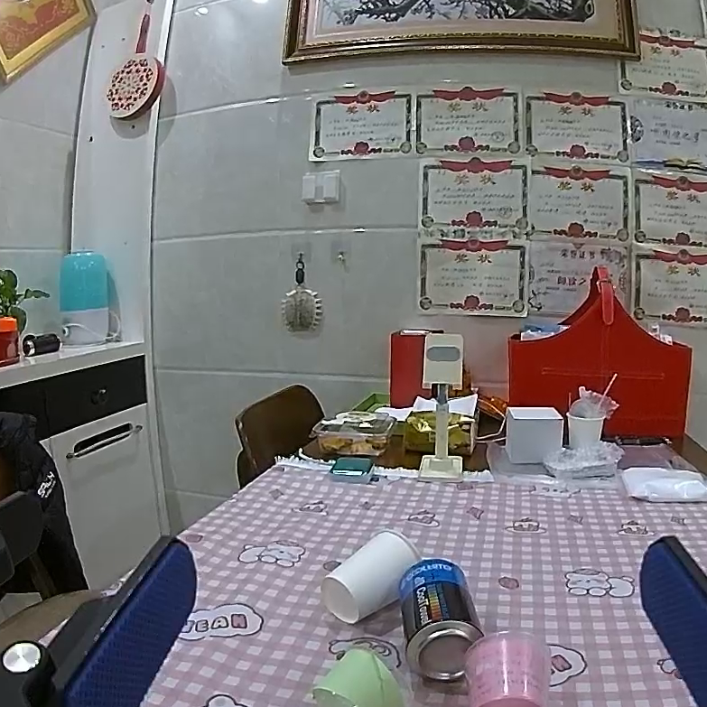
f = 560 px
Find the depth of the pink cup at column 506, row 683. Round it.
It's about 35cm away.
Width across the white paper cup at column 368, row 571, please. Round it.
Close to 6cm.
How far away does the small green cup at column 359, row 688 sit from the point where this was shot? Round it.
About 35cm.
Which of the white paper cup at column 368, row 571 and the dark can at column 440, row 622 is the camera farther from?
The white paper cup is the more distant one.
